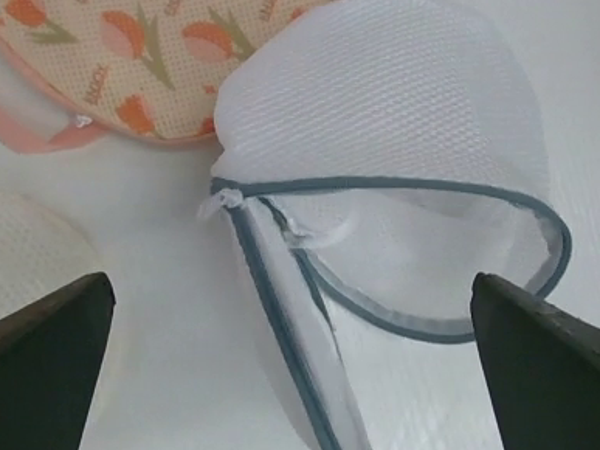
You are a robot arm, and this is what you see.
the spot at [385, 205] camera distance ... 37.1 centimeters
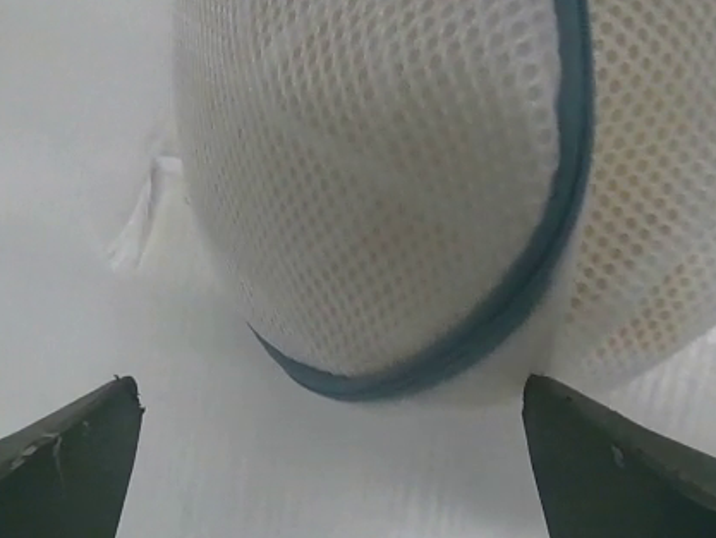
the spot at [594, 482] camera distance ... 11.1 centimeters
